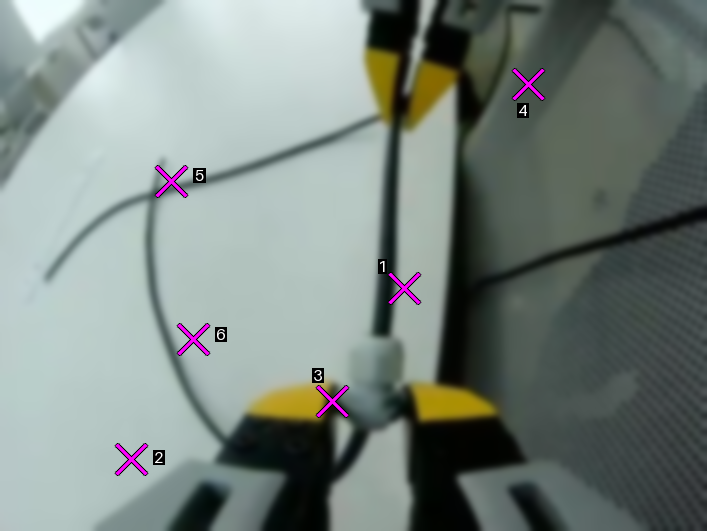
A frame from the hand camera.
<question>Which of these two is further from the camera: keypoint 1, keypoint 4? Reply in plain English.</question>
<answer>For keypoint 1 versus keypoint 4, the deeper object is keypoint 1.</answer>
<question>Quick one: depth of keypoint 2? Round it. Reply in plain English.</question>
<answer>The distance from the camera to keypoint 2 is 10 in.</answer>
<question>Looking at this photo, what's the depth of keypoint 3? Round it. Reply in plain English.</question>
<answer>Looking through the camera, keypoint 3 is about 4 in away.</answer>
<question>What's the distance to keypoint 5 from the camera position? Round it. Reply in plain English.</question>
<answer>The estimated depth of keypoint 5 from the camera is 16 in.</answer>
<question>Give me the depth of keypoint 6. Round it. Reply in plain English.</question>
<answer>The camera is separated from keypoint 6 by 11 in.</answer>
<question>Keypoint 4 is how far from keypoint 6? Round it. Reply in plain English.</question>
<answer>The vector from keypoint 6 to keypoint 4 has a length of 13 in.</answer>
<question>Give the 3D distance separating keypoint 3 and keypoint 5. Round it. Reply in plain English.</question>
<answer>The actual distance between keypoint 3 and keypoint 5 is close to 15 in.</answer>
